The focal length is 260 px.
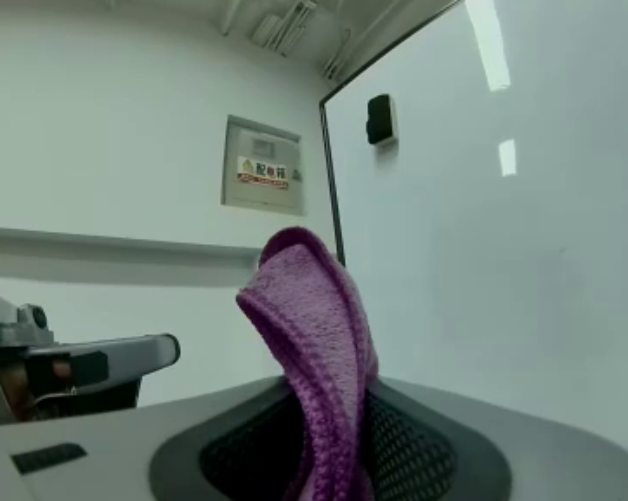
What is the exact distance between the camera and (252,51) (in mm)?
1571

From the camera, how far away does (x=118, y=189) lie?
0.953 meters

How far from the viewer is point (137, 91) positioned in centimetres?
107.9

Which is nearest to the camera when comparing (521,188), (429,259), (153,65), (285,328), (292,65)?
(285,328)

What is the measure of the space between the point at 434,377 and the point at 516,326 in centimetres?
15.9

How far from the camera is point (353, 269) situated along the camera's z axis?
55.6 centimetres

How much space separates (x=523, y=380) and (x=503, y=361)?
0.040m

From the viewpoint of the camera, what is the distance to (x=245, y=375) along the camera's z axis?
1.155 meters

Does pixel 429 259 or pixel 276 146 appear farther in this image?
pixel 276 146

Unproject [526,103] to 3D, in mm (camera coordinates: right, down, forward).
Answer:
(336, -238, 307)

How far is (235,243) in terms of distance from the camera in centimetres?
116.5

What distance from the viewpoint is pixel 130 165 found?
3.283 ft

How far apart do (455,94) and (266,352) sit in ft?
4.115

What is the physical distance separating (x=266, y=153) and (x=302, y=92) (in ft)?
2.179

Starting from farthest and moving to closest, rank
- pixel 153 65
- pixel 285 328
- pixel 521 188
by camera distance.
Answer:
pixel 153 65 > pixel 521 188 > pixel 285 328

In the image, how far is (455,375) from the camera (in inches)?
14.28

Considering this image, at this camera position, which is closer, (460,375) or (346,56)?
(460,375)

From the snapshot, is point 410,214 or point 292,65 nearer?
point 410,214

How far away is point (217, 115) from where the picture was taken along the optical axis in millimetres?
1297

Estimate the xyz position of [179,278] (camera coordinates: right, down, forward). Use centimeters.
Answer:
(-61.2, 12.6, 112.7)

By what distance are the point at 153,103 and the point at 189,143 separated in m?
0.303

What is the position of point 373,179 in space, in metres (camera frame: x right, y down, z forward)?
(0.127, -0.153, 0.536)

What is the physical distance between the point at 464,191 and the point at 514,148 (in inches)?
4.23
